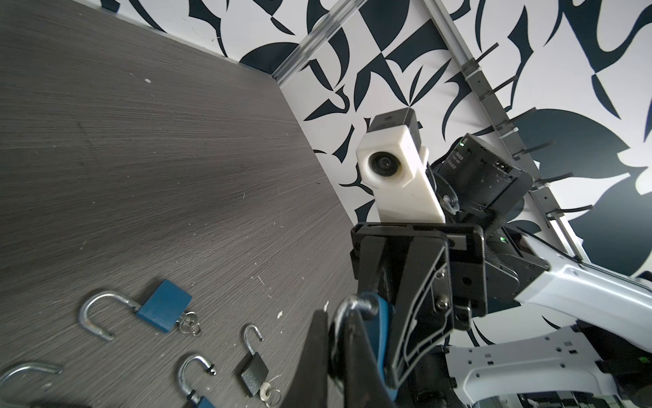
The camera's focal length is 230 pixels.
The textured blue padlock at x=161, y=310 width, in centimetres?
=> 3.4 centimetres
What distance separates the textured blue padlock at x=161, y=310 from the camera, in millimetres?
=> 227 millimetres
